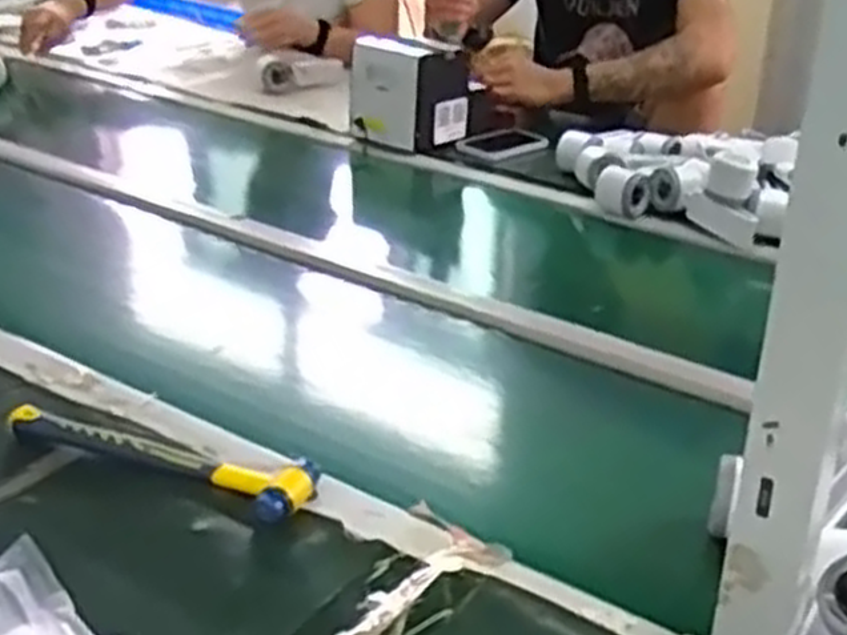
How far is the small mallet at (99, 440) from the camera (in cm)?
76.2
